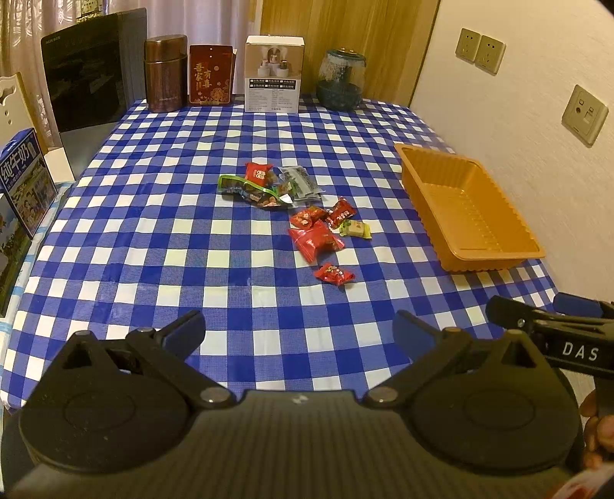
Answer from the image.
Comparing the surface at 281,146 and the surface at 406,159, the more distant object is the surface at 281,146.
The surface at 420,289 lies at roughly 35 cm from the camera.
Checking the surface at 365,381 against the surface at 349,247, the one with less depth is the surface at 365,381.
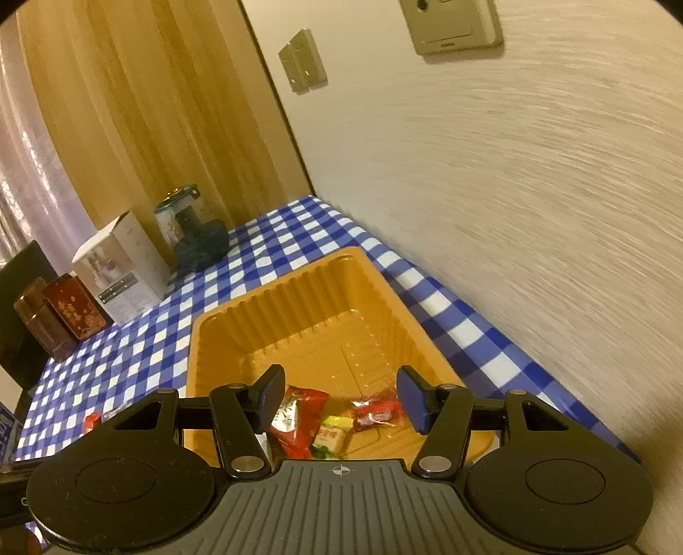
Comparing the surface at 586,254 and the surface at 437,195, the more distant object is the surface at 437,195.
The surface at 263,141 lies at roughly 66 cm from the camera.
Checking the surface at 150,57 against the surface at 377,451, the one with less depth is the surface at 377,451.
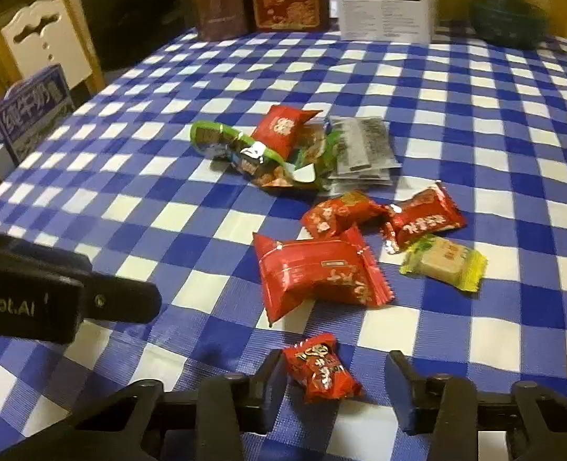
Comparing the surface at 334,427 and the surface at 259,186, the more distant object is the surface at 259,186.
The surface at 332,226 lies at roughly 23 cm from the camera.
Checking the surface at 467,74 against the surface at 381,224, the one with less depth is the surface at 381,224.
